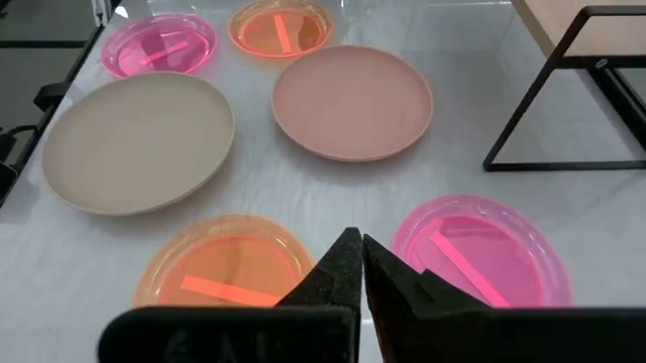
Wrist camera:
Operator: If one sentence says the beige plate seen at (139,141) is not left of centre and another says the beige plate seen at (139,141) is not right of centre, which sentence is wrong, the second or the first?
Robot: The first
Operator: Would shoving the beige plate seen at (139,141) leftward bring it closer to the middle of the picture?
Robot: No
